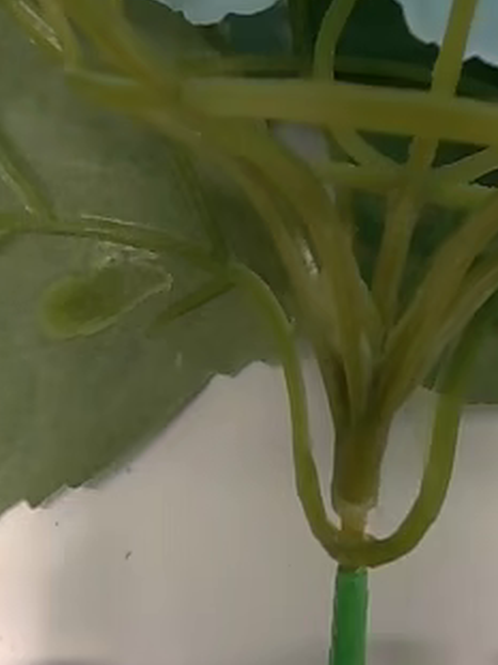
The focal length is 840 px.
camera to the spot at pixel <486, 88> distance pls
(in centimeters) 9.3 cm
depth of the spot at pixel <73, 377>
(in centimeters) 10.5 cm
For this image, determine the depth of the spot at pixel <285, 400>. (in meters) 0.107 m
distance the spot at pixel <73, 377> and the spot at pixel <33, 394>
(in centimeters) 0.6 cm
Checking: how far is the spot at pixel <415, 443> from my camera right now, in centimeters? 10.8 cm
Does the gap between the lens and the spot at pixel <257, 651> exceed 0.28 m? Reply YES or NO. NO
